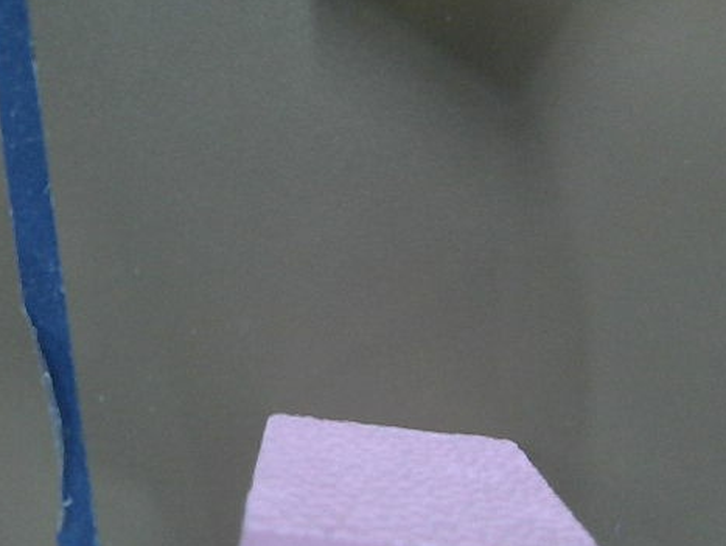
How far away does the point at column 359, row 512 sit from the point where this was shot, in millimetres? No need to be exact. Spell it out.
One hundred twenty-one millimetres.
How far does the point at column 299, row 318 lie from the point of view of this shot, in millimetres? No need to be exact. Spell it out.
One hundred seventy-three millimetres.
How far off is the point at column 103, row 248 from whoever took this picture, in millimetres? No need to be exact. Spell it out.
One hundred sixty-eight millimetres.
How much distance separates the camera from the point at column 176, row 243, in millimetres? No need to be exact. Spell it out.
One hundred sixty-nine millimetres.
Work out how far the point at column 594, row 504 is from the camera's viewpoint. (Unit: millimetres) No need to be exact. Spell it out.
One hundred eighty-three millimetres.
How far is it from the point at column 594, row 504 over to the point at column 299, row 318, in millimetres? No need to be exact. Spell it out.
Eighty-seven millimetres.
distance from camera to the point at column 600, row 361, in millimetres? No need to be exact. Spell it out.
One hundred seventy-nine millimetres.
